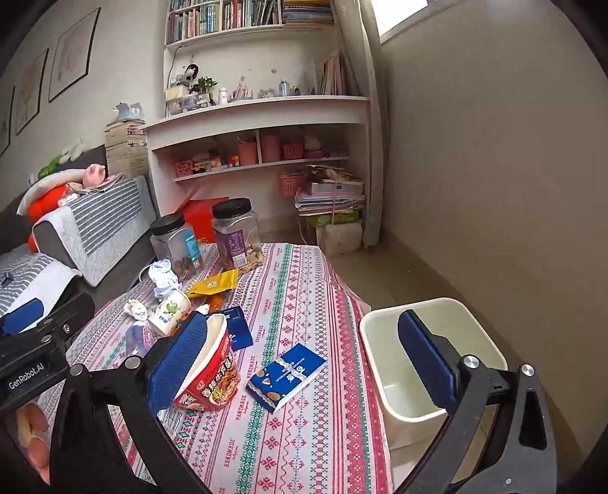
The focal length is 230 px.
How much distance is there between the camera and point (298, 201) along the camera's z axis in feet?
3.51

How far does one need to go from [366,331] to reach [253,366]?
206 mm

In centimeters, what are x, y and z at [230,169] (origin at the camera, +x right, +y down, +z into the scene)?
(-38.9, -41.4, 113.5)

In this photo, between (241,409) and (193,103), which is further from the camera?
(193,103)

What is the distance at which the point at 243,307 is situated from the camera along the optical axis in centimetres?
44.8

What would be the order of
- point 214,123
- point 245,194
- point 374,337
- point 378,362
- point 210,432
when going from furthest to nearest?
1. point 245,194
2. point 214,123
3. point 378,362
4. point 374,337
5. point 210,432

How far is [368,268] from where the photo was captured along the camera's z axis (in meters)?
1.02

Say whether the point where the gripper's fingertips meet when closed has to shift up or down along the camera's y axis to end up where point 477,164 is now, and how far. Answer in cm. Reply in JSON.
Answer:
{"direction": "up", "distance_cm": 28.2}

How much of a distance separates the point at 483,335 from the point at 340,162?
1156 mm

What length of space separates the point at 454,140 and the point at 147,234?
4.855 feet

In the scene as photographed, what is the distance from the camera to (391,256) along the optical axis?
108.6cm

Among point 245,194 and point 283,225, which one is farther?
point 283,225

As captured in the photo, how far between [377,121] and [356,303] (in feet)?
2.69

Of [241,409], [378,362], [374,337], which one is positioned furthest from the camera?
[378,362]

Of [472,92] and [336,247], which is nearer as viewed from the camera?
[472,92]

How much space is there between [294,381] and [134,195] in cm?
118.4

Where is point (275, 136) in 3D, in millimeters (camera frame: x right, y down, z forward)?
(-151, -588, 1128)

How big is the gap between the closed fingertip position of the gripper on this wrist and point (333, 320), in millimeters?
288

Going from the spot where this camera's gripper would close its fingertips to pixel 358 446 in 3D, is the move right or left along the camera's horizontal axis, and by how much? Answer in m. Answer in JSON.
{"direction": "right", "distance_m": 0.061}

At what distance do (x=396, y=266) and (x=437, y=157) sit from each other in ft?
1.70

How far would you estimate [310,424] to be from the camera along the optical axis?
227mm

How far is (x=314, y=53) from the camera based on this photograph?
3.450 feet

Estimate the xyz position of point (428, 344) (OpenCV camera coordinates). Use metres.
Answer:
(0.048, 0.038, 0.077)

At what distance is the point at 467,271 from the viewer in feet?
2.04

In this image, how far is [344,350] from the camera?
1.076ft

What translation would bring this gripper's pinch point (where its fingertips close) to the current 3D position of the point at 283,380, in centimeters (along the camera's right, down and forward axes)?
(-2.9, 13.7, 14.4)

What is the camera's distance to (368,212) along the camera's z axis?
3.509 feet
